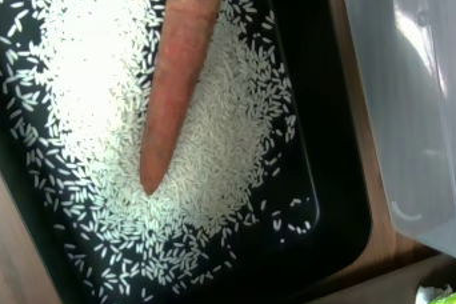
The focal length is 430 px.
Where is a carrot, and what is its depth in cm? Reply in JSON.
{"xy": [192, 6], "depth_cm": 21.5}
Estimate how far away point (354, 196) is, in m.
0.275
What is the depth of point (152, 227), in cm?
26.5
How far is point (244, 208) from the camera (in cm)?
28.2
